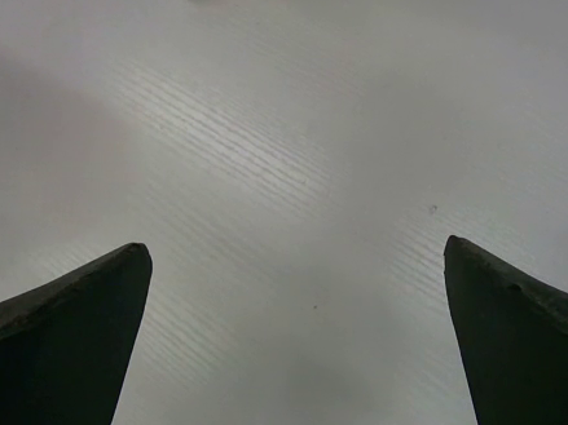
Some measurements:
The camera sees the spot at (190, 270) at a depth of 318 millimeters.
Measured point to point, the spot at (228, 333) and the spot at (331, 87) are 164 millimeters apart.
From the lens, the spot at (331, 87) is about 320 millimeters away.
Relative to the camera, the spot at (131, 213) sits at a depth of 330 millimeters.
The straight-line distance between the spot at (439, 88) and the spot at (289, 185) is 111 millimeters.
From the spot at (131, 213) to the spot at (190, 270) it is 54 millimeters.
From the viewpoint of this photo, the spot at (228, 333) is 309 millimeters away.
